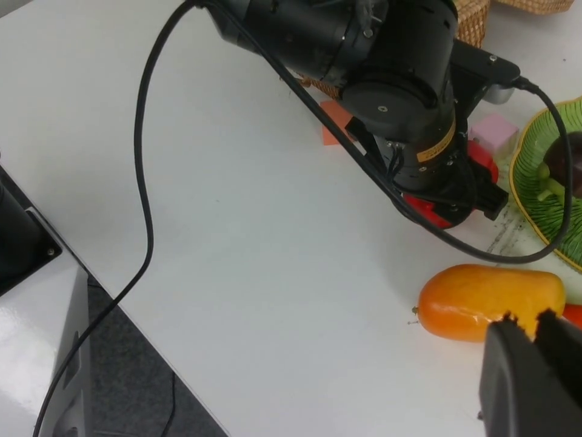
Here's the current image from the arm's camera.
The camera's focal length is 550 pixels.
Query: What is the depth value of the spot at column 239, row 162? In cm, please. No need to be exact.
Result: Depth: 63 centimeters.
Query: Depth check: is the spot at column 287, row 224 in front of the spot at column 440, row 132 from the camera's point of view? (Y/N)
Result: N.
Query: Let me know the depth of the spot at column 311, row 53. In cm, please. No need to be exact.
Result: I'd say 29 centimeters.
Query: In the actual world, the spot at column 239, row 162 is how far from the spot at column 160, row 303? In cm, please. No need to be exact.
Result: My estimate is 19 centimeters.
